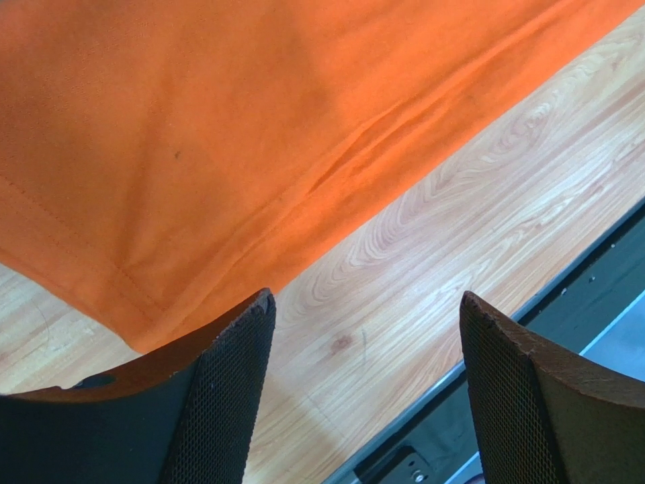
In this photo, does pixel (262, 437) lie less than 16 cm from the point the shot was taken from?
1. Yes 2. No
2.

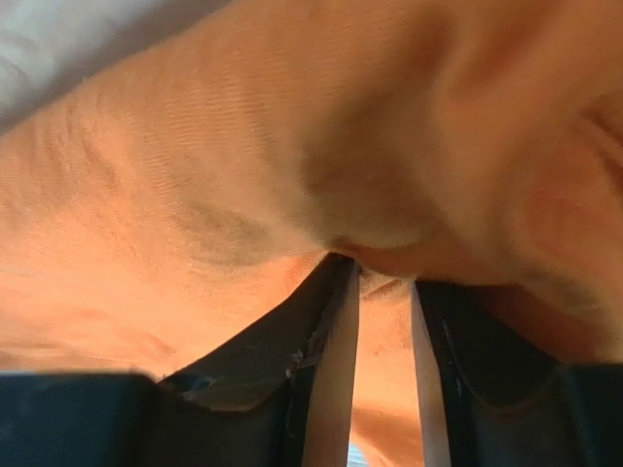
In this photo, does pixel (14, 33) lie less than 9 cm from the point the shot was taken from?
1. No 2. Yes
1.

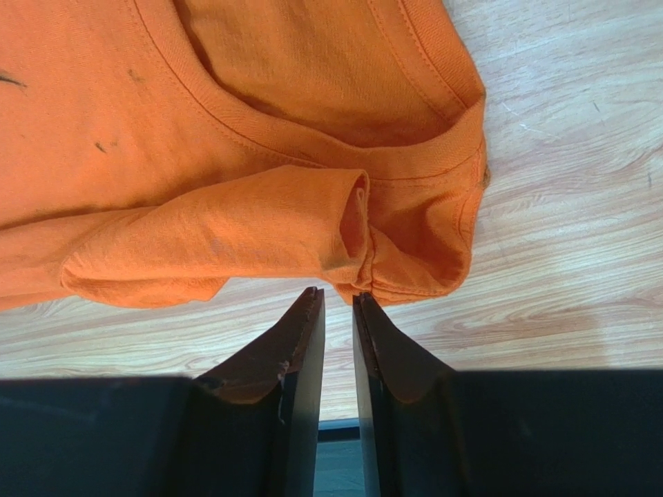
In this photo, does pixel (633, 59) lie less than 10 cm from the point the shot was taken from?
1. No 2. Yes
1.

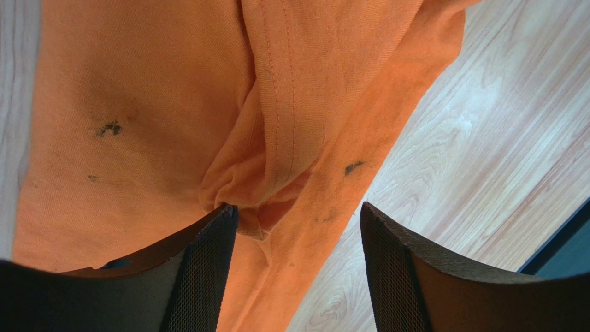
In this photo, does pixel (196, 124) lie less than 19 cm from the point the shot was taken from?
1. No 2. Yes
2.

